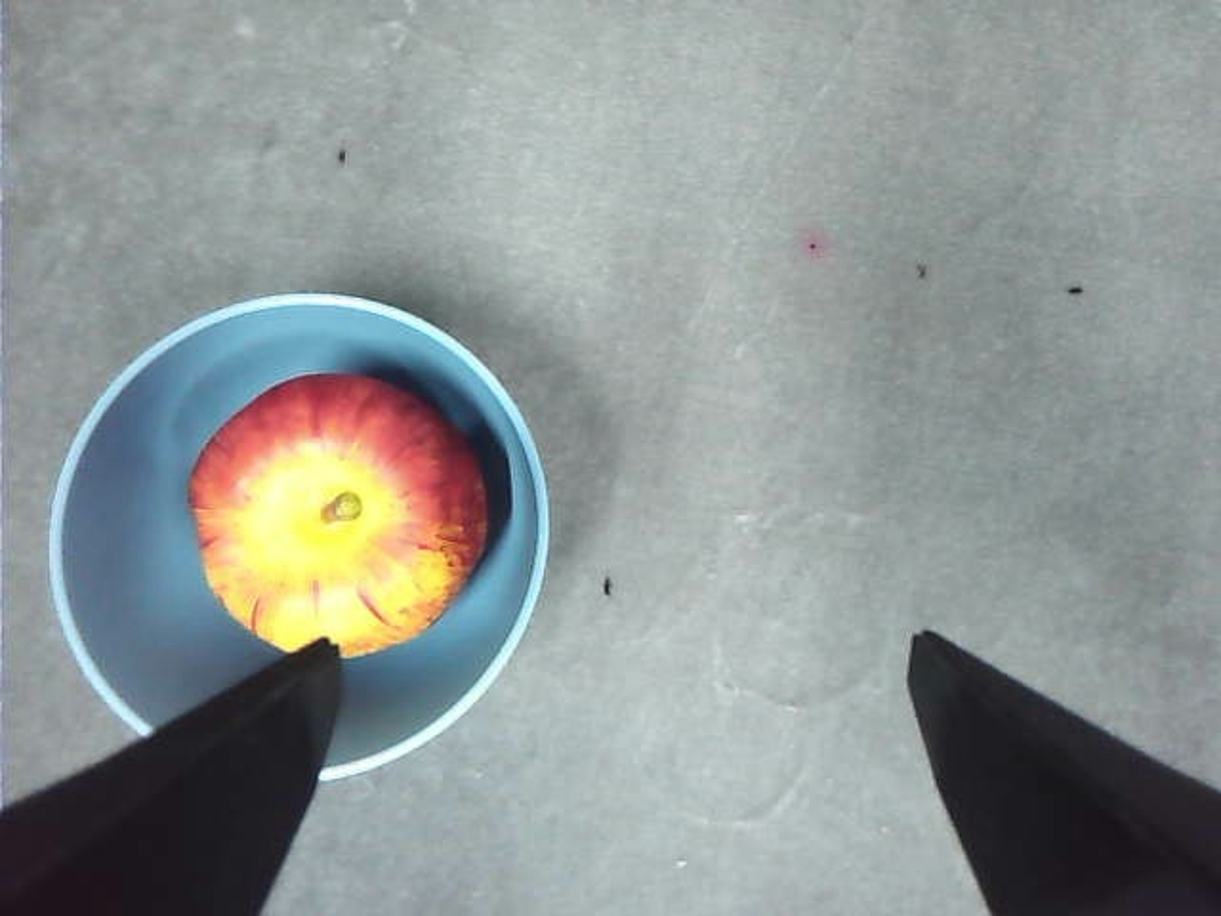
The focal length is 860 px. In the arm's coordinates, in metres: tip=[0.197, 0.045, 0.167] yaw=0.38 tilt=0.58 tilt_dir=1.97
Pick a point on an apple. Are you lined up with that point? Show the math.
Apple: pixel (336, 491)
Where the gripper would land: (629, 647)
Offset right in the image ≈ -0.070 m
Offset up in the image ≈ 0.037 m
Image right, in the arm's axes = (cos(yaw), sin(yaw)) = (cos(0.38), sin(0.38)) = (0.929, 0.371)
Image up, in the arm's axes = (-sin(yaw), cos(yaw)) = (-0.371, 0.929)
Move = offset right * image right + offset up * image up = -0.070 * (0.929, 0.371) + 0.037 * (-0.371, 0.929) = (-0.079, 0.008) m
Target = tip + move = (0.197, 0.045) + (-0.079, 0.008) = (0.118, 0.053) m
Length of the move = sqrt((-0.079)^2 + 0.008^2) = 0.079 m
Lined up (within 0.02 m)? 0.079 >= 0.02, so no
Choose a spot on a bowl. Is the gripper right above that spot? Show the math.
Bowl: pixel (155, 640)
Where the gripper would land: (629, 647)
Offset right in the image ≈ -0.122 m
Offset up in the image ≈ 0.001 m
Image right, in the arm's axes = (cos(yaw), sin(yaw)) = (cos(0.38), sin(0.38)) = (0.929, 0.371)
Image up, in the arm's axes = (-sin(yaw), cos(yaw)) = (-0.371, 0.929)
Move = offset right * image right + offset up * image up = -0.122 * (0.929, 0.371) + 0.001 * (-0.371, 0.929) = (-0.114, -0.044) m
Target = tip + move = (0.197, 0.045) + (-0.114, -0.044) = (0.083, 0.001) m
Length of the move = sqrt((-0.114)^2 + (-0.044)^2) = 0.122 m
Lined up (within 0.02 m)? 0.122 >= 0.02, so no
